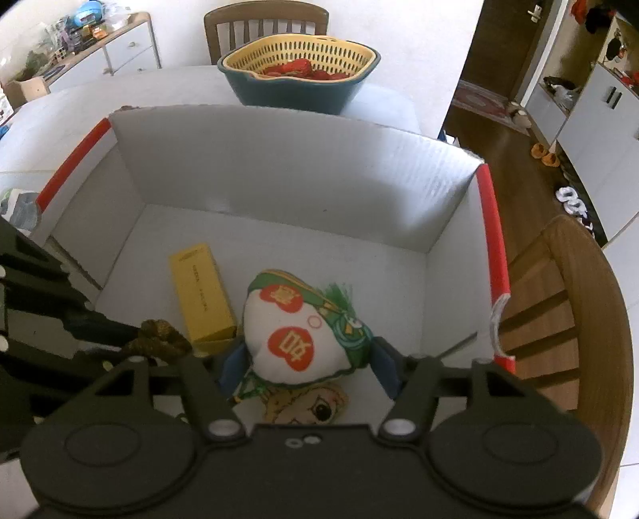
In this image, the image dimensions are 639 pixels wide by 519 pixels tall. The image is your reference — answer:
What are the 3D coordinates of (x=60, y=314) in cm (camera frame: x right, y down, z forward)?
(-13.3, 2.2, 11.4)

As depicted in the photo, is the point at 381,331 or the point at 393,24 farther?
the point at 393,24

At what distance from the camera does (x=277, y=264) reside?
23.5 cm

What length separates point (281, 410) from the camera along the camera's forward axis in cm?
14.8

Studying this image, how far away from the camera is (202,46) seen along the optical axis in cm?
91.6

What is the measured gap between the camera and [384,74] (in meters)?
0.95

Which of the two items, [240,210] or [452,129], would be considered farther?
[452,129]

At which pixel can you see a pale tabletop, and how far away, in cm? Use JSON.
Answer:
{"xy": [132, 90], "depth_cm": 39.9}

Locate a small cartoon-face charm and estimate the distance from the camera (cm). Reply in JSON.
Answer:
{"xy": [309, 403], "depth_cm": 15.1}

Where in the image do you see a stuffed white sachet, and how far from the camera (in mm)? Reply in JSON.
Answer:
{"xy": [293, 331], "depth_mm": 128}

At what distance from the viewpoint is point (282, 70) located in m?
0.32

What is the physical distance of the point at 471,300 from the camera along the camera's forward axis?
14.1 centimetres

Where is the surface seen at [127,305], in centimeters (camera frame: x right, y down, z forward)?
(-15.3, 2.7, 21.1)

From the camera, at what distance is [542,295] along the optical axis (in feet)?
3.37

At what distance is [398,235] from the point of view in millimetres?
234

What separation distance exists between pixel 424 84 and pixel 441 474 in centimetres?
127.4

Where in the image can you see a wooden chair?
(266, 10)

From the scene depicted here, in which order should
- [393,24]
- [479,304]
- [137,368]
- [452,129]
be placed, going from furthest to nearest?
[452,129], [393,24], [479,304], [137,368]

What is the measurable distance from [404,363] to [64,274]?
0.18 m

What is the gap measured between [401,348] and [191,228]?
0.660 feet

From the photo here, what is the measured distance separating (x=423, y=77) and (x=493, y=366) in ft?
4.00
